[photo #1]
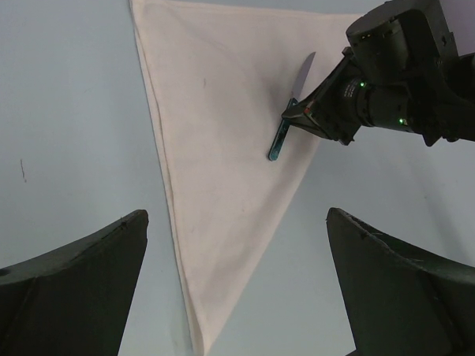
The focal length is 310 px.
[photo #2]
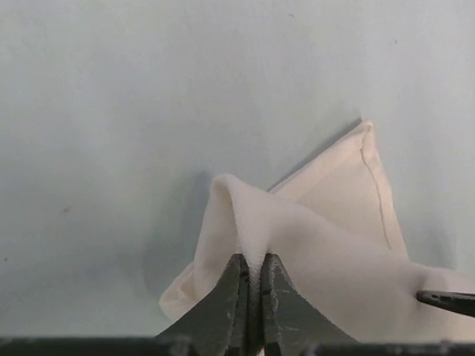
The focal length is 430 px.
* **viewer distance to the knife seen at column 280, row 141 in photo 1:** 44.4 centimeters
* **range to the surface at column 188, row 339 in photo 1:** 33.5 centimeters
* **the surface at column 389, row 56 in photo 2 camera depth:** 24.9 centimeters
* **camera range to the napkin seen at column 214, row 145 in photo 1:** 41.0 centimeters
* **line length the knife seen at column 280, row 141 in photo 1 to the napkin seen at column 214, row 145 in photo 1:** 9.8 centimeters
